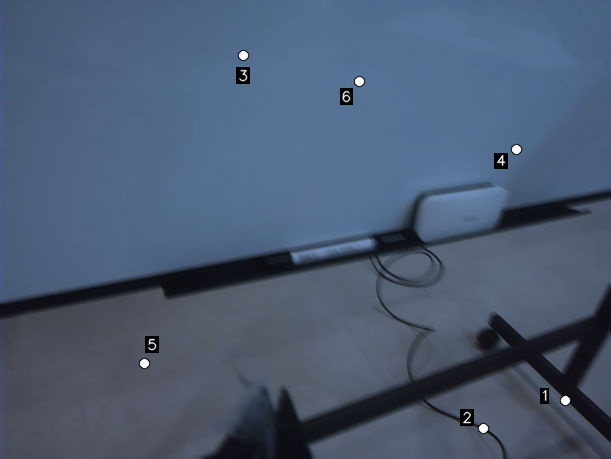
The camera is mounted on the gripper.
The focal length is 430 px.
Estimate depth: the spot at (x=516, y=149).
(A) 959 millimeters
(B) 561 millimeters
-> B
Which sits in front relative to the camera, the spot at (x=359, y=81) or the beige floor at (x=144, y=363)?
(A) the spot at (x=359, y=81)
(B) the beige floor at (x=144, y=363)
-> A
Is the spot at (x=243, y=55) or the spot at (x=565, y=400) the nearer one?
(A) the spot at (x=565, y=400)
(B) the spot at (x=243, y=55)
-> B
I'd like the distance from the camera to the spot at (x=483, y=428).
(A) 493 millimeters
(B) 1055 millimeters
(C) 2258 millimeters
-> B
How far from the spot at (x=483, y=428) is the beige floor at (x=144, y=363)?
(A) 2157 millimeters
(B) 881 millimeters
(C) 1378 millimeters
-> B
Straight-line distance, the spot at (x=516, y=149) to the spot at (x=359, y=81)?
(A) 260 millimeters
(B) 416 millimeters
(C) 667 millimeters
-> A
